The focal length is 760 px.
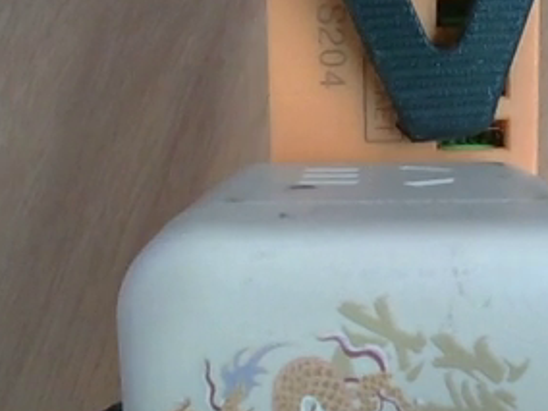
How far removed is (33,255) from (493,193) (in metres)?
0.23

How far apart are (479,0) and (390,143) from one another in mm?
29

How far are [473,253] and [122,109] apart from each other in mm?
253

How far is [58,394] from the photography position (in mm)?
270

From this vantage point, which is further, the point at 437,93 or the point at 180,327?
the point at 437,93

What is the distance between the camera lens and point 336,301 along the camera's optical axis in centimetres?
7.2

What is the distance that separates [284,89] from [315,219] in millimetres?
59

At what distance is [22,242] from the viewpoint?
29.1 centimetres

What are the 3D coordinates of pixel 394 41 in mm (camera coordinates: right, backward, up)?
(20, -122, 27)

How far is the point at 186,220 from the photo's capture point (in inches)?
3.19

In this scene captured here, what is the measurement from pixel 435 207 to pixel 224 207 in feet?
0.08

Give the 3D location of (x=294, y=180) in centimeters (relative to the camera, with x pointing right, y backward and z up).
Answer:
(0.3, -10.9, 0.4)

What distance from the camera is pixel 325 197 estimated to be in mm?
92

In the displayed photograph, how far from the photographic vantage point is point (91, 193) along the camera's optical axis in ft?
0.97

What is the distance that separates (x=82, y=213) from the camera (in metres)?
0.29

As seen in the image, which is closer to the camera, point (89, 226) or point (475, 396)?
point (475, 396)

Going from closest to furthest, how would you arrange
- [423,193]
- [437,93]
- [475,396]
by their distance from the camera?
[475,396] < [423,193] < [437,93]

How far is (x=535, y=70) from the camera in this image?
13.0 cm

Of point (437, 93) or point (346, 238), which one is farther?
point (437, 93)

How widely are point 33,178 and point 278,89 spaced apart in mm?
189

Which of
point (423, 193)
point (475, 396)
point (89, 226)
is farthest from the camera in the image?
point (89, 226)

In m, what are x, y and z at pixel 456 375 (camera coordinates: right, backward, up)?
(0.018, -0.072, -0.016)

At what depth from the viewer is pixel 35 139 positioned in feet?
1.00
